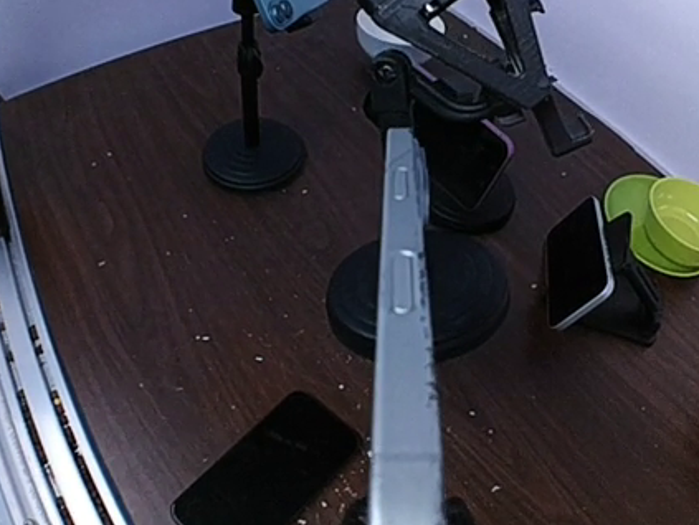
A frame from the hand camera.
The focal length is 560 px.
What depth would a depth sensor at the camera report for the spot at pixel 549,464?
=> About 0.417 metres.
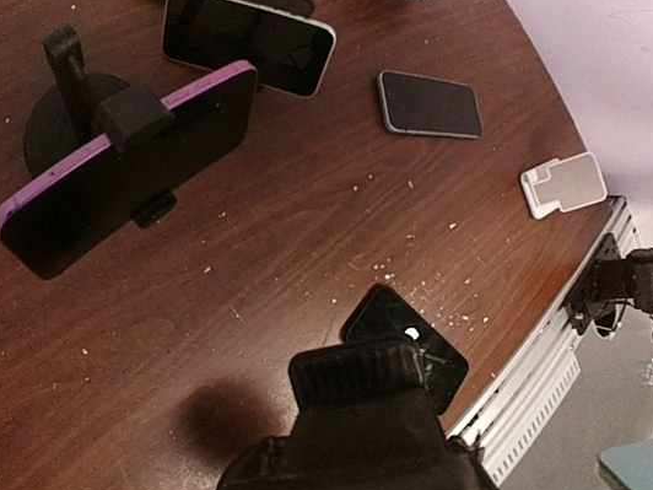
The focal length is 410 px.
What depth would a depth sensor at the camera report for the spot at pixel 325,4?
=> About 0.408 metres.
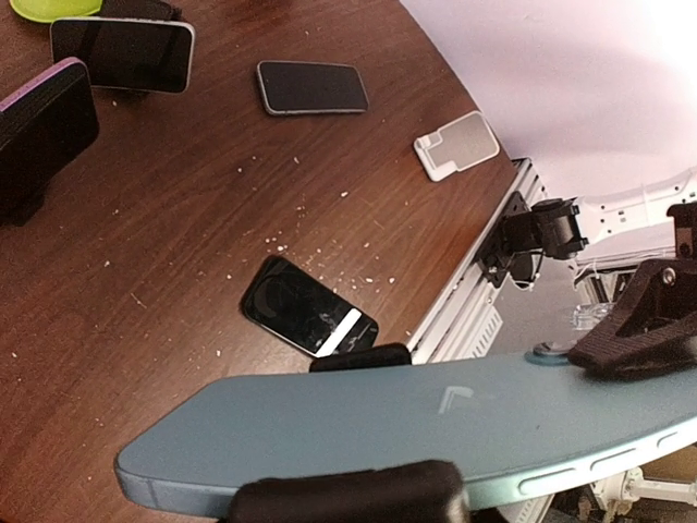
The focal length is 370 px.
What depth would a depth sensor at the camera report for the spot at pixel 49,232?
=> About 0.241 metres.
